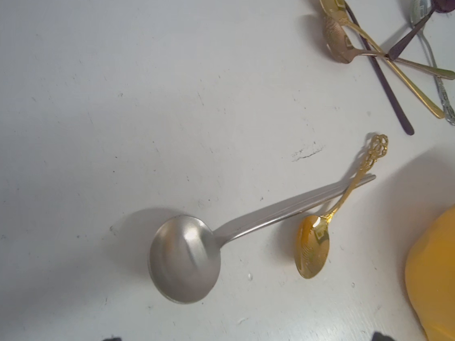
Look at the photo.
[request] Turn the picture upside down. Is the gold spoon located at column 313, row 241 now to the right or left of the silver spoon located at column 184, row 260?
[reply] left
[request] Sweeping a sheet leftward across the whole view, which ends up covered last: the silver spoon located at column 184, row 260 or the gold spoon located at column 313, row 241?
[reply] the silver spoon
